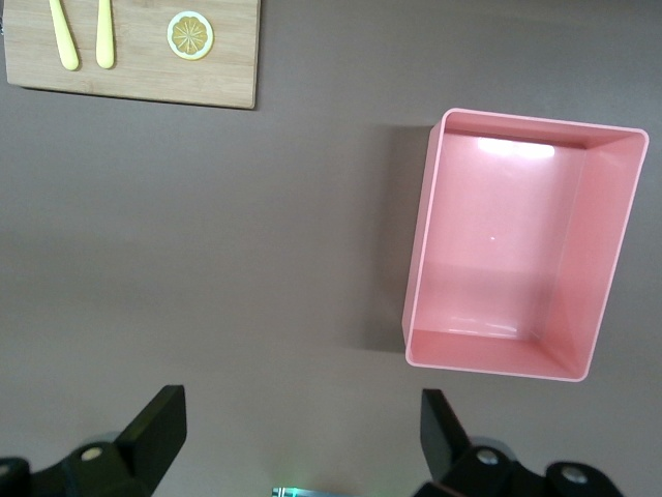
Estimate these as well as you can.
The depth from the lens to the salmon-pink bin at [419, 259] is 0.510 meters.
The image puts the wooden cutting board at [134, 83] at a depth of 0.531 meters.
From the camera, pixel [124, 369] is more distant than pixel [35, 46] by 0.109 meters.
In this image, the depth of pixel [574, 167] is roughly 0.561 meters.
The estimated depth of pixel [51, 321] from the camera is 0.615 meters.
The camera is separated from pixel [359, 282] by 0.598 meters.
